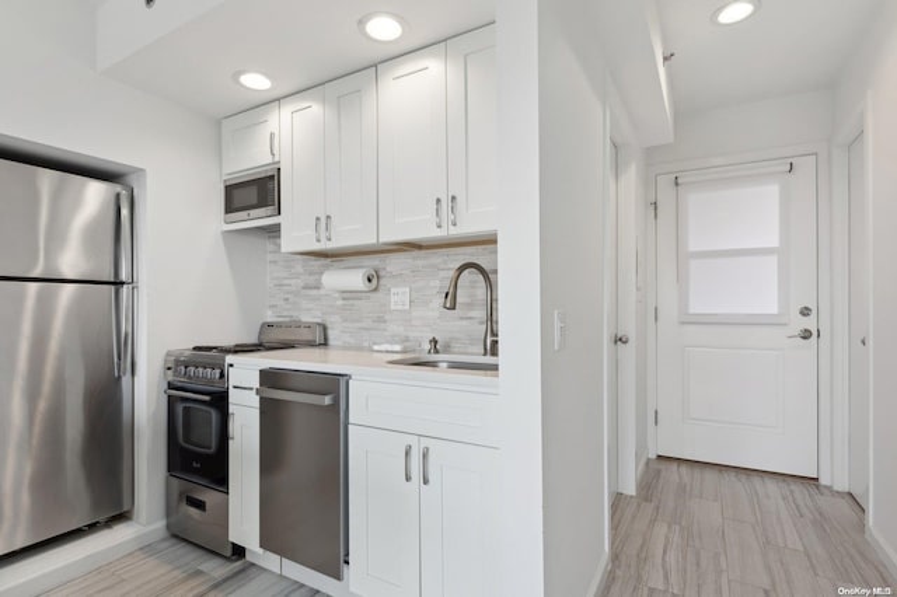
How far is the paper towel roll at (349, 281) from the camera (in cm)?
241.2
